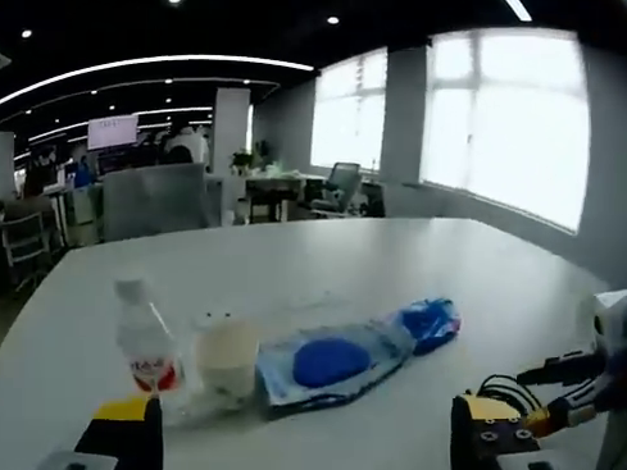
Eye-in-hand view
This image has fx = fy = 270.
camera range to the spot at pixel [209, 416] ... 24 centimetres
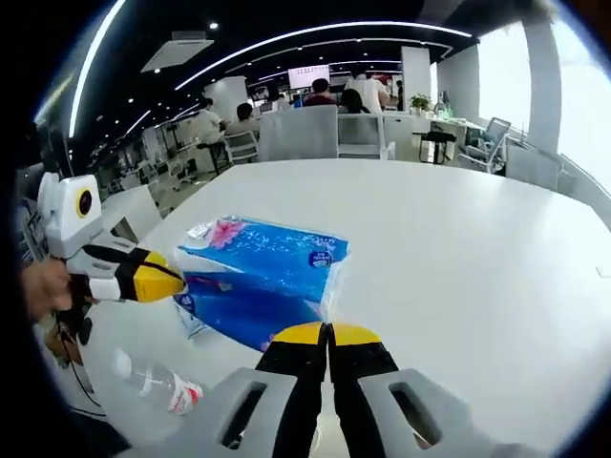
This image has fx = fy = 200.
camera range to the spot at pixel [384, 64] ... 356 centimetres
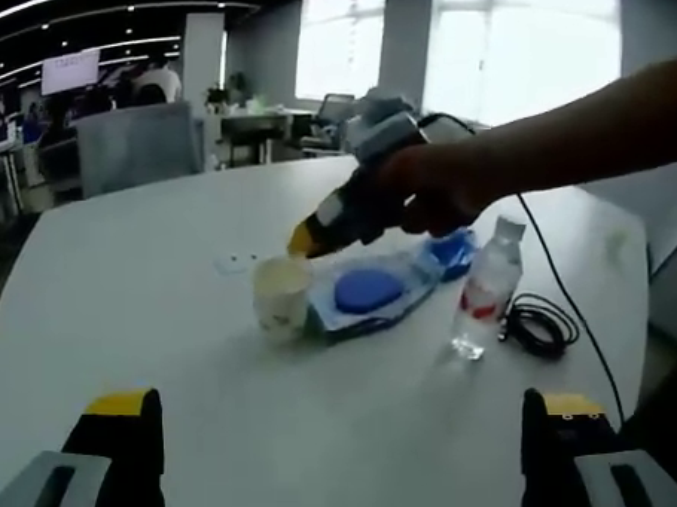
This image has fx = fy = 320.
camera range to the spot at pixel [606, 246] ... 63 centimetres
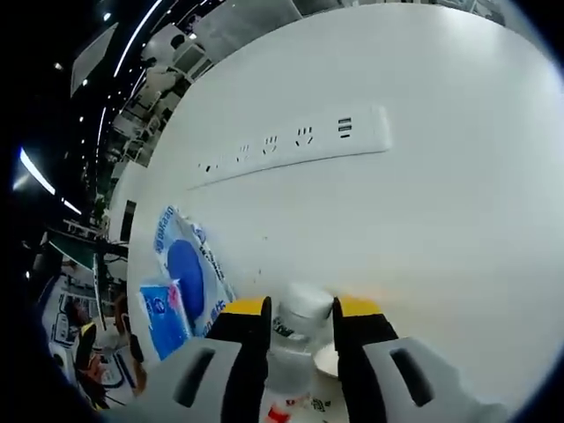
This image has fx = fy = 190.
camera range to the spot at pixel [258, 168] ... 20 centimetres
